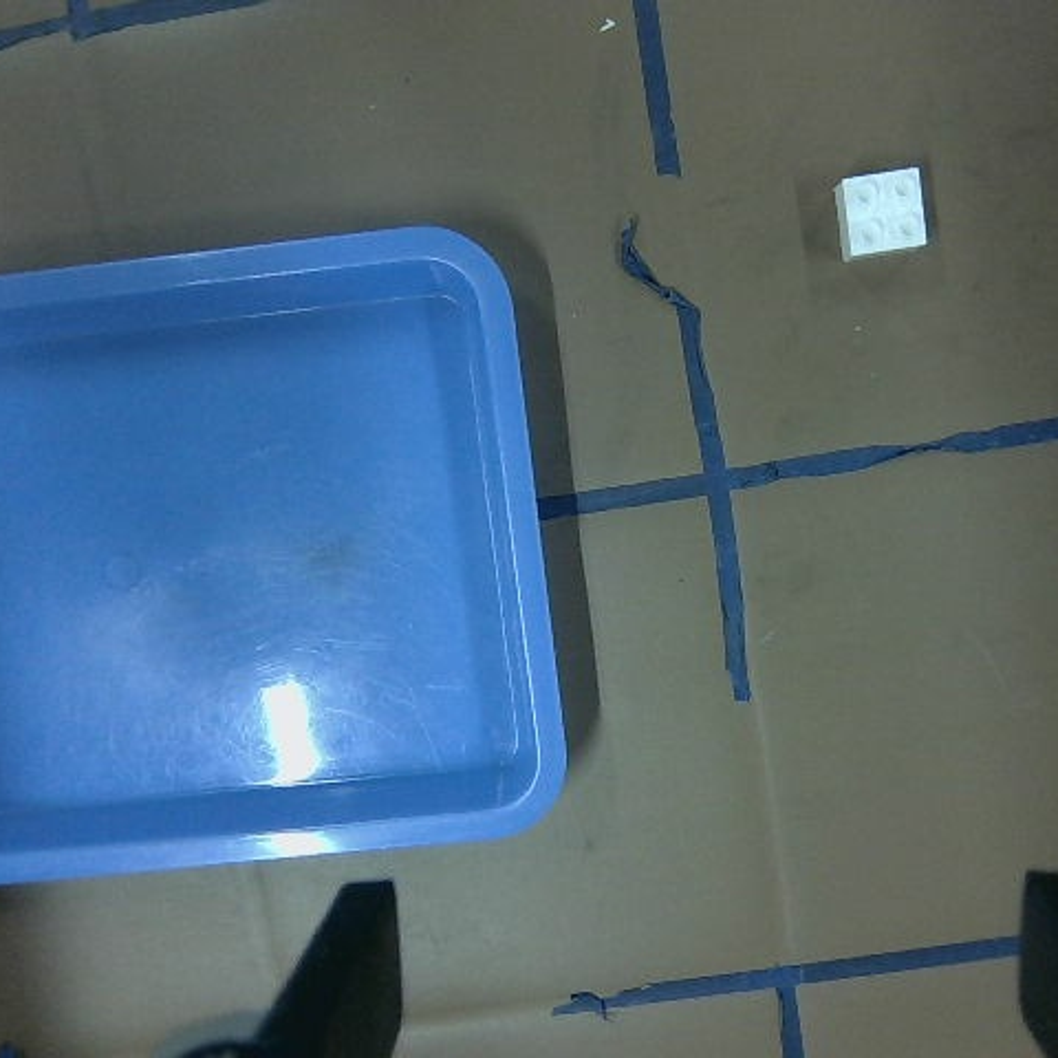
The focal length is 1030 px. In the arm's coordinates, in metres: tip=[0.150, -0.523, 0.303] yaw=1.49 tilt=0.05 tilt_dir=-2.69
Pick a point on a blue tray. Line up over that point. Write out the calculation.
Blue tray: pixel (234, 618)
Where the gripper would land: (676, 611)
Offset right in the image ≈ -0.203 m
Offset up in the image ≈ 0.002 m
Image right, in the arm's axes = (cos(yaw), sin(yaw)) = (cos(1.49), sin(1.49)) = (0.081, 0.997)
Image up, in the arm's axes = (-sin(yaw), cos(yaw)) = (-0.997, 0.081)
Move = offset right * image right + offset up * image up = -0.203 * (0.081, 0.997) + 0.002 * (-0.997, 0.081) = (-0.018, -0.202) m
New position = tip + move = (0.150, -0.523) + (-0.018, -0.202) = (0.132, -0.725) m
Length of the move = sqrt((-0.018)^2 + (-0.202)^2) = 0.203 m
Lined up to begin with (within 0.02 m)? 0.203 >= 0.02, so no
